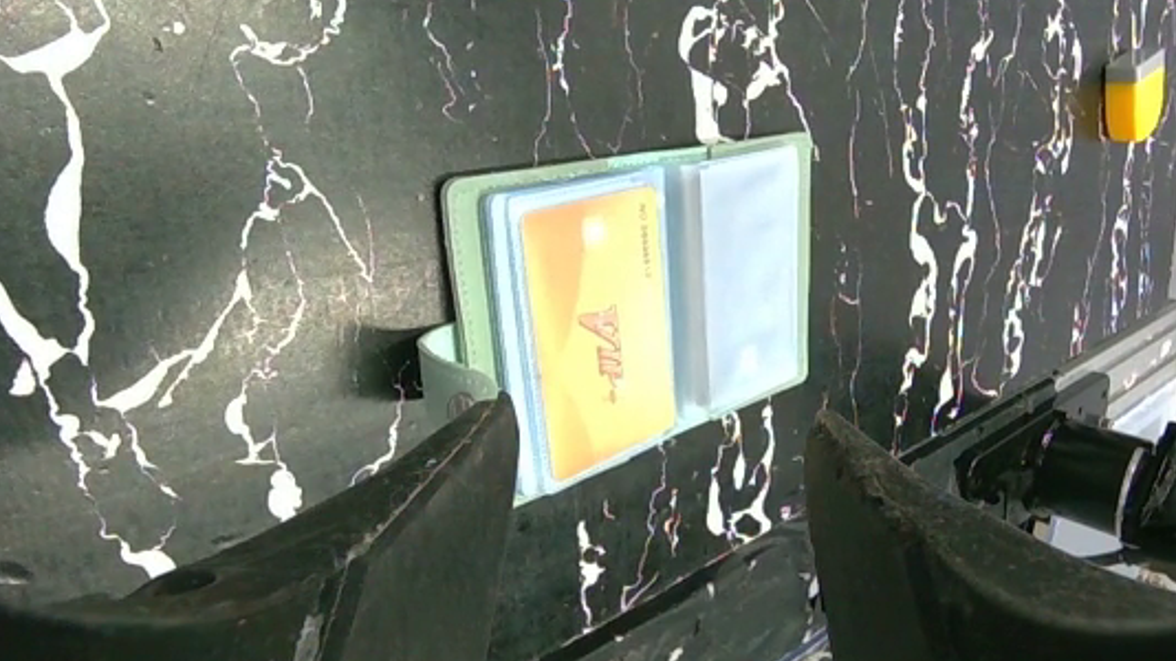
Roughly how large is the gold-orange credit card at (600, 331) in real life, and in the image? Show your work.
True size ~ 8.6 cm
Endpoints: (588, 199), (613, 458)
Size in pixels = sqrt((613 - 588)**2 + (458 - 199)**2) = 260 px
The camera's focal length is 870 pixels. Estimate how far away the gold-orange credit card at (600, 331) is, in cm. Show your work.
Distance = focal length * true size / size in pixels = 870 * 8.6 / 260 = 28.8 cm
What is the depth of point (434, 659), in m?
0.10
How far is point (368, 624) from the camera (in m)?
0.08
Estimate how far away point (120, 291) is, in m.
0.19
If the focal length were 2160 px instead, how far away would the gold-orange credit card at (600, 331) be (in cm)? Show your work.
Distance = focal length * true size / size in pixels = 2160 * 8.6 / 260 = 71.4 cm
